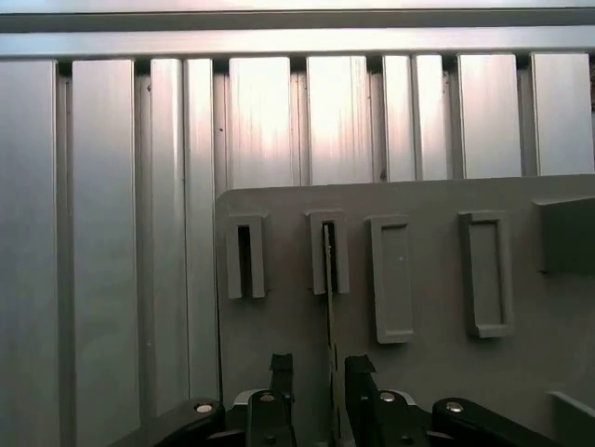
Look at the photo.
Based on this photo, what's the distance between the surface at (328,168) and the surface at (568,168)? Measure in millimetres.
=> They're about 126 millimetres apart.
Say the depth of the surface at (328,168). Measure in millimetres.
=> Approximately 187 millimetres.
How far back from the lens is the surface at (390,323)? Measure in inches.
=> The surface at (390,323) sits about 6.7 inches away.
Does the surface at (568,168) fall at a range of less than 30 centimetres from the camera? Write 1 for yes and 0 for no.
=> 1
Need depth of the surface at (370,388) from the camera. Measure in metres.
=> About 0.122 metres from the camera.
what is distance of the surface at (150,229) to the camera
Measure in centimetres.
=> Its depth is about 18.6 centimetres.
